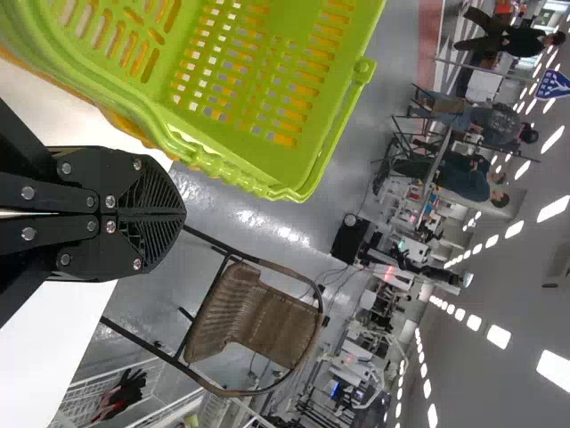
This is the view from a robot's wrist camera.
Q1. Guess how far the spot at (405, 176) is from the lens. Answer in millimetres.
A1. About 5592 millimetres from the camera.

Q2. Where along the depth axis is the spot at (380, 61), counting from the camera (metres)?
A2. It's about 3.274 metres away.

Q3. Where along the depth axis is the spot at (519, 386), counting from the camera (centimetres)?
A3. 434.3 centimetres or so.

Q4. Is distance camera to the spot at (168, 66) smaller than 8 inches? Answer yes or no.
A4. no

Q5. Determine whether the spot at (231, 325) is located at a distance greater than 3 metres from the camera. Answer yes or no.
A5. no

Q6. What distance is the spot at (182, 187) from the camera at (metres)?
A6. 1.553 metres from the camera.

